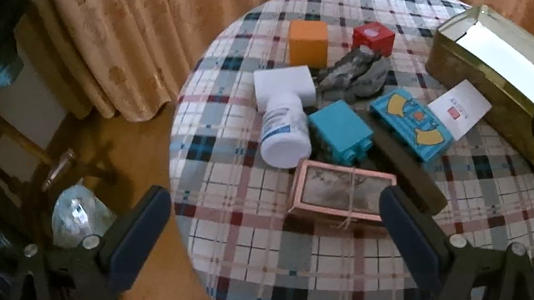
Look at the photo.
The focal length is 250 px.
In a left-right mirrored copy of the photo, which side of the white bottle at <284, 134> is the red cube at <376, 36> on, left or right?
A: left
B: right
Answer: A
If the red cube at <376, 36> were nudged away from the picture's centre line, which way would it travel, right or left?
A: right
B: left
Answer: A
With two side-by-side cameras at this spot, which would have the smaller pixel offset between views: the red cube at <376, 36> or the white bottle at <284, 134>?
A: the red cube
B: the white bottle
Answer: A
